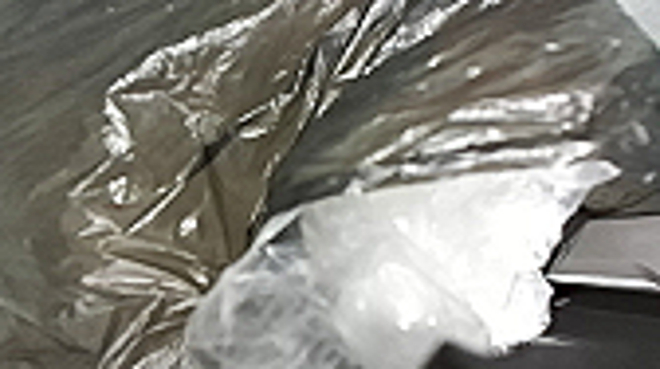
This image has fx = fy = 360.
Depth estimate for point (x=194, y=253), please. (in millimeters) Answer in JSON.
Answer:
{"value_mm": 136}
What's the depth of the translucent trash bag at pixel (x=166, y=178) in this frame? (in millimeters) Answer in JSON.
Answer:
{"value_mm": 136}
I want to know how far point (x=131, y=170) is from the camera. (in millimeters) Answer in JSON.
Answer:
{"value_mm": 133}
